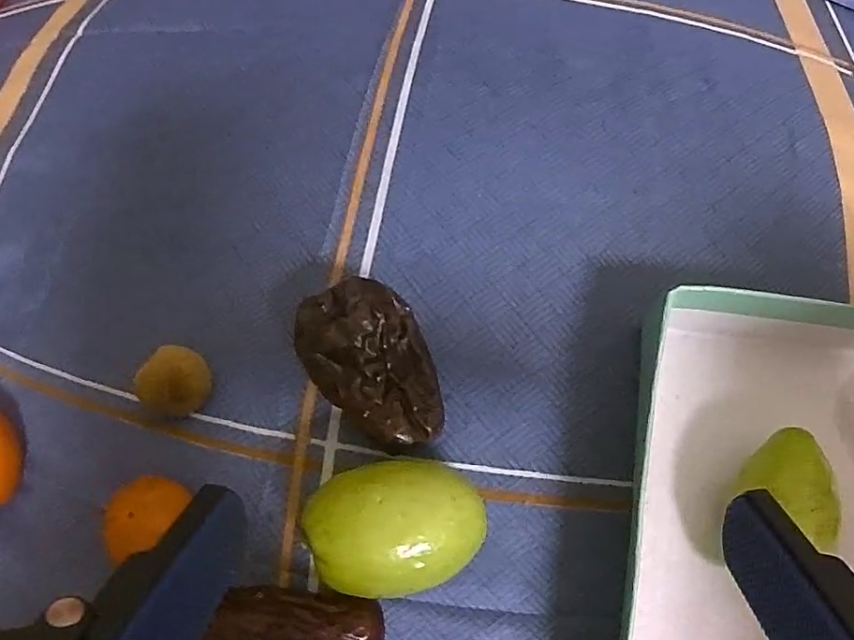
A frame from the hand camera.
Prompt: Turn the image a quarter turn counterclockwise. Which of the green fruit near (389, 530) or the wrinkled dark fruit near (358, 340) would then be further right?
(A) the green fruit (B) the wrinkled dark fruit
Response: A

Prompt: Scanning upward from the bottom edge of the image, which of the green fruit near (389, 530) or the wrinkled dark fruit near (358, 340) do you hit last?
(A) the wrinkled dark fruit (B) the green fruit
Response: A

